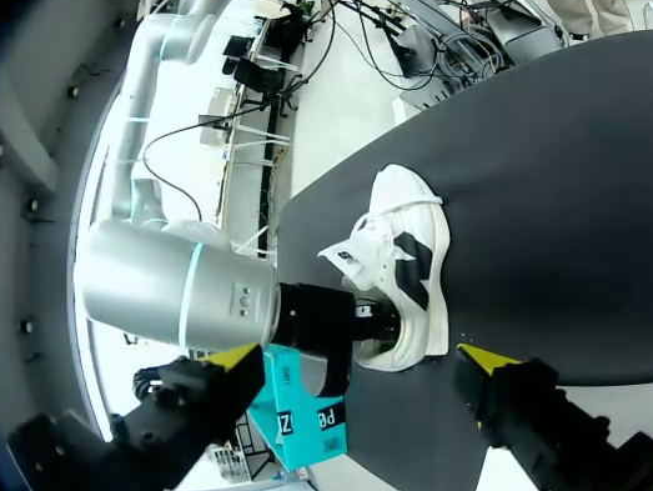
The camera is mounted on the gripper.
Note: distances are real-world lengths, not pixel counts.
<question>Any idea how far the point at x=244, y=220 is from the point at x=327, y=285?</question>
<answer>Approximately 10.0 feet</answer>
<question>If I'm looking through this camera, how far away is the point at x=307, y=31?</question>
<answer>Approximately 10.6 feet</answer>
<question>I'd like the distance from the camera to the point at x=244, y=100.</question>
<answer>Approximately 9.9 feet</answer>
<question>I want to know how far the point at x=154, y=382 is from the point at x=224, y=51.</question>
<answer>Approximately 14.1 feet</answer>
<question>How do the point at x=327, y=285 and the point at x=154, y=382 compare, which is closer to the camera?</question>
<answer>The point at x=327, y=285</answer>
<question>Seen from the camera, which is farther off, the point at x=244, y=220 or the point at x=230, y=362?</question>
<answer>The point at x=244, y=220</answer>
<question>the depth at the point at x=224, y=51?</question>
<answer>Approximately 9.5 feet</answer>
